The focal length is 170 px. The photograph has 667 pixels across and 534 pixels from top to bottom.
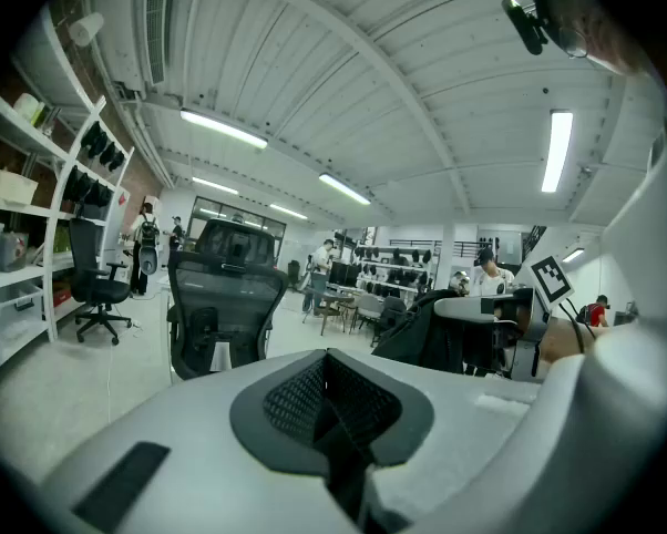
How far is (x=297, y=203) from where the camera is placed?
479.1 cm

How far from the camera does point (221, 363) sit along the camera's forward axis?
62.8cm

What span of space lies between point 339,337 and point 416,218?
3.452m

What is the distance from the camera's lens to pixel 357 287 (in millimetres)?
4347

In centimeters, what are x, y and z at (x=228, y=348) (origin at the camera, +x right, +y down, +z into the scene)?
(-48.5, 38.3, 65.9)

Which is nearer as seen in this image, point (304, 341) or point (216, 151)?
point (304, 341)

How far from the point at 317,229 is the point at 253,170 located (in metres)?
2.736

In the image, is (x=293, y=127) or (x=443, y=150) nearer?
(x=443, y=150)

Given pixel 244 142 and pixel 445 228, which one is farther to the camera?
pixel 445 228

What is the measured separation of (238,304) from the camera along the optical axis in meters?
0.708

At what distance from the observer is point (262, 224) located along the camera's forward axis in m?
5.077

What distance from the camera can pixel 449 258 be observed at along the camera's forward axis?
336.2 cm

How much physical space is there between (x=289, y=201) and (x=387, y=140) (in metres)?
3.396

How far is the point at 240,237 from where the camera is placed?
57.8 cm

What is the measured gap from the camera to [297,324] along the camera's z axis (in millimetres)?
2890

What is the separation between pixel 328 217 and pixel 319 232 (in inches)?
23.48

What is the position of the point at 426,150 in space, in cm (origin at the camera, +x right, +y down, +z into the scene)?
(130.4, -162.4, 189.5)
